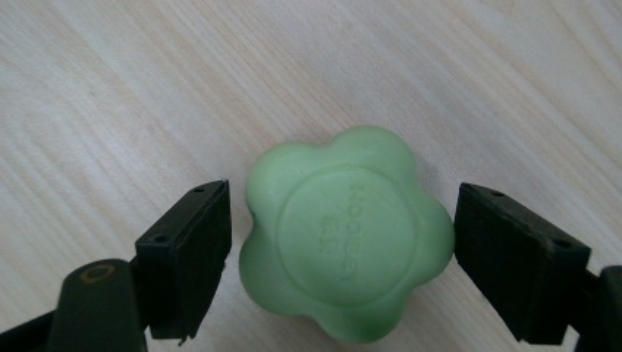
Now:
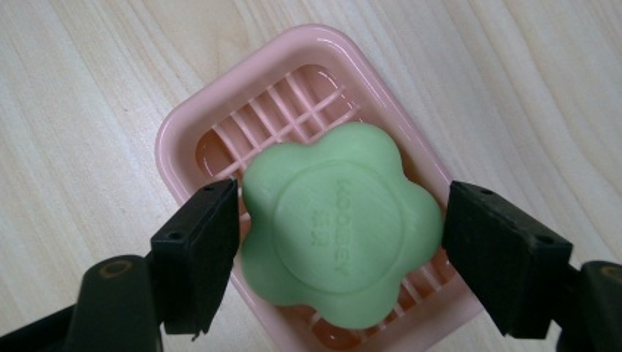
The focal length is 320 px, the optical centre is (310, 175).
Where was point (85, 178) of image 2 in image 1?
out of view
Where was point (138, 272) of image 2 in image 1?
on the gripper
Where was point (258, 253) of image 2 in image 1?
moved
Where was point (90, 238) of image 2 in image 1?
out of view
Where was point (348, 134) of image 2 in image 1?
moved
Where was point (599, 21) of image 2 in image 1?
out of view
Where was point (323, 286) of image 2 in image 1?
moved
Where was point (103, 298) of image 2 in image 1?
on the gripper
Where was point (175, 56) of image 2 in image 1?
out of view
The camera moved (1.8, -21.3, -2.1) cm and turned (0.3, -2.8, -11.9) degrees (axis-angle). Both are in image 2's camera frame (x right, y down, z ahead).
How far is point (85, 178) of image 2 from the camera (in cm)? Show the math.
Match in image 1: out of view, so can't triangulate
Depth by eye ≈ 14.8 cm
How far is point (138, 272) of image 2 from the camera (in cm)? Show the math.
Match in image 1: it moves with the camera, so can't triangulate
Depth by eye ≈ 6.2 cm
